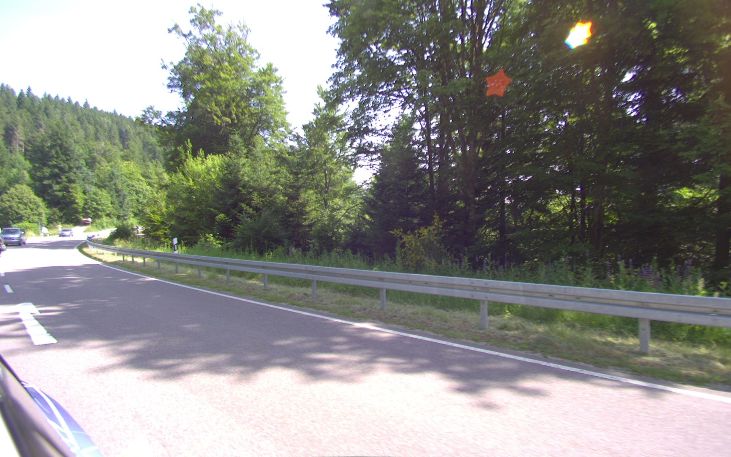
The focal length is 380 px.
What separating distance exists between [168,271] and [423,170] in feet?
43.2

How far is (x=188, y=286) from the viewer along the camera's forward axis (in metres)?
11.5

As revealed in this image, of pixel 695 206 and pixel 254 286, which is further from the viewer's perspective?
pixel 695 206

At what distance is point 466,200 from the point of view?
16527 millimetres

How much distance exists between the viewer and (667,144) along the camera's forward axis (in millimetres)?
10048

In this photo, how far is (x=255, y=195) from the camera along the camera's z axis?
24.3 metres

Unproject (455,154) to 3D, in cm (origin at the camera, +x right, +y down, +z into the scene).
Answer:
(412, -303, 1631)

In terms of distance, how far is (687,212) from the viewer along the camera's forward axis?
10.6 m

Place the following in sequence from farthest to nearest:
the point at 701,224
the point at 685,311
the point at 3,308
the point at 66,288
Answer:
1. the point at 66,288
2. the point at 701,224
3. the point at 3,308
4. the point at 685,311

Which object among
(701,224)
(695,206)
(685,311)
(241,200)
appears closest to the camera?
(685,311)

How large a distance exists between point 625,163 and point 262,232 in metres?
16.3

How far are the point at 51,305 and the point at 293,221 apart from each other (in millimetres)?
13922

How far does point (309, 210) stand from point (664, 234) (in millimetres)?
17468

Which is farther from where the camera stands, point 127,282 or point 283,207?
point 283,207

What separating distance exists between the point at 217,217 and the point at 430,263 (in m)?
18.6

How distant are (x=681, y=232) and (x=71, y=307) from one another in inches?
583

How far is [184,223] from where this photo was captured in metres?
29.8

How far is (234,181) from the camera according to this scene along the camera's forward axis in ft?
81.7

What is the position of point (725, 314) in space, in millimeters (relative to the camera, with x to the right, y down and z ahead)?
(3884, 899, 4034)

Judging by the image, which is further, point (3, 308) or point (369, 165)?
point (369, 165)

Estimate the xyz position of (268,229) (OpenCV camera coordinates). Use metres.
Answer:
(-4.74, 0.11, 19.65)

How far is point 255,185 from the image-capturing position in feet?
80.5

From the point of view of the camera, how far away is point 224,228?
2432 cm
